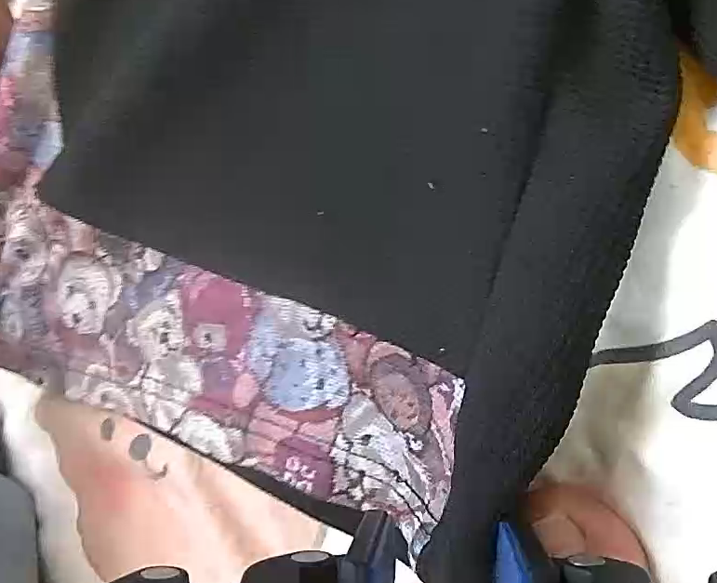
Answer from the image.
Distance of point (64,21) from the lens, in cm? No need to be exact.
That's 25 cm.
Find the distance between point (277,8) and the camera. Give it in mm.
It's 190 mm away.
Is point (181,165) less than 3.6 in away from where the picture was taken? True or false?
false
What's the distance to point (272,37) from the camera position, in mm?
193 mm or so.
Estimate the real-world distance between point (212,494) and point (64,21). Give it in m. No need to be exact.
roughly 0.20 m
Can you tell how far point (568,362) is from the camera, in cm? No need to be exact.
Estimated at 12 cm.
